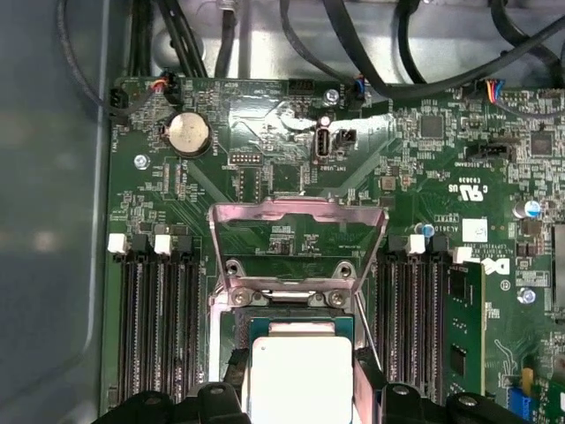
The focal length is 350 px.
Query: Is the camera closer to point x=169, y=37 than to the socket at x=291, y=309? True or false?
Result: False
Query: Is the camera closer to point x=309, y=13 than to point x=126, y=389? True or false?
Result: False
Query: What distance is point x=247, y=47 from the camera at?
Result: I'd say 19.6 centimetres.
